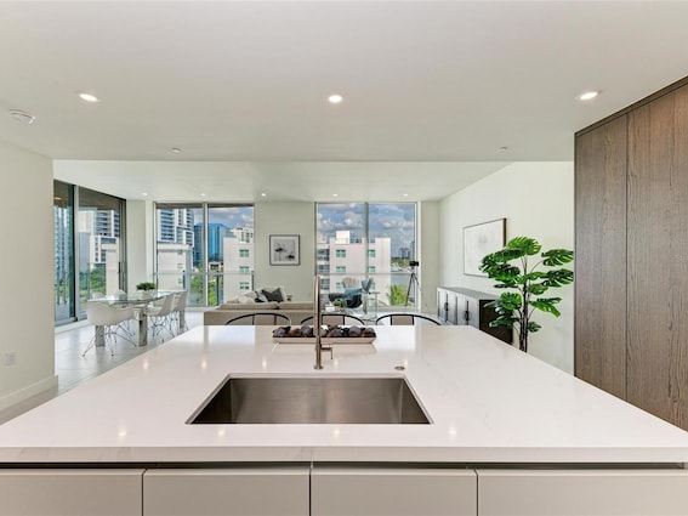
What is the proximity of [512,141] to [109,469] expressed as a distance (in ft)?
11.8

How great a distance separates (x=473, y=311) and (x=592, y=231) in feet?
9.22

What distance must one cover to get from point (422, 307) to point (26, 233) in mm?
7786

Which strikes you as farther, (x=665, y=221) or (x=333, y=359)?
(x=665, y=221)

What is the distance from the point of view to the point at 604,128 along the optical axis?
9.55ft

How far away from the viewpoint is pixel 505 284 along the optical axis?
439cm

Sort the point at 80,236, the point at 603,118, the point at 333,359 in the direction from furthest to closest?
1. the point at 80,236
2. the point at 603,118
3. the point at 333,359

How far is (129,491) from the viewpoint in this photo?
0.92 meters

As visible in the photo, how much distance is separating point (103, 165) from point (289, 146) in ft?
11.8

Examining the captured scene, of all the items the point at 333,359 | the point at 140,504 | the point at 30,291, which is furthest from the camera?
the point at 30,291

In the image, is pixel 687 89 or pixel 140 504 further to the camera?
pixel 687 89

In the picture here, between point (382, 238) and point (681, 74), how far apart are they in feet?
24.0

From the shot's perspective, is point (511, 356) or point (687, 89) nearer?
point (511, 356)

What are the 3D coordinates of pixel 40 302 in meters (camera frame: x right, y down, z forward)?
(-3.10, 0.46, 3.76)

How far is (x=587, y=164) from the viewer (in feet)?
10.3

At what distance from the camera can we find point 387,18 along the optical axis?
5.22ft

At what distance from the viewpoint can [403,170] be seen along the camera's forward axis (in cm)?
584

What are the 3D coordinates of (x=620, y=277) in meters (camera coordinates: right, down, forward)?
(1.99, 0.14, 2.81)

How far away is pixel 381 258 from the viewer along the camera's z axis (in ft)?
30.8

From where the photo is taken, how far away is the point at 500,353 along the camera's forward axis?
1906mm

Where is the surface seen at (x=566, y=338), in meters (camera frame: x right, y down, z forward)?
(2.45, 0.89, 4.28)

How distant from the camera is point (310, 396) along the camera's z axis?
5.22 feet

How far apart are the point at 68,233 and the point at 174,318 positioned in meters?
2.57
